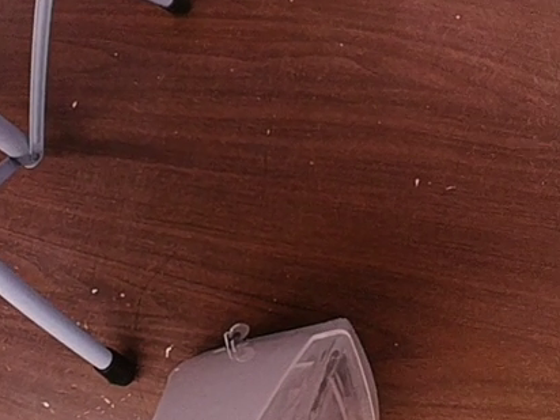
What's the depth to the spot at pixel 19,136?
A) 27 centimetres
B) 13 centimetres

A

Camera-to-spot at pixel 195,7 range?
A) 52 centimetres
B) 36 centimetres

B

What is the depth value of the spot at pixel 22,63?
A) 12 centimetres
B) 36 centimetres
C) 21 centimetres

B

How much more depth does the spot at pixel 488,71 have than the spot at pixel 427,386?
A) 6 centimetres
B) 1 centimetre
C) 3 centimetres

A

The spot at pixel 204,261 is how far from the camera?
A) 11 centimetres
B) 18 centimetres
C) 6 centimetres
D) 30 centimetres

D

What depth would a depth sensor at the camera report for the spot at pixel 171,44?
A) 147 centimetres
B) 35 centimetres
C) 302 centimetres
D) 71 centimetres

B

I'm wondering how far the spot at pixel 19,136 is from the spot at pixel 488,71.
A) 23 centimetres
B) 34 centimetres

B

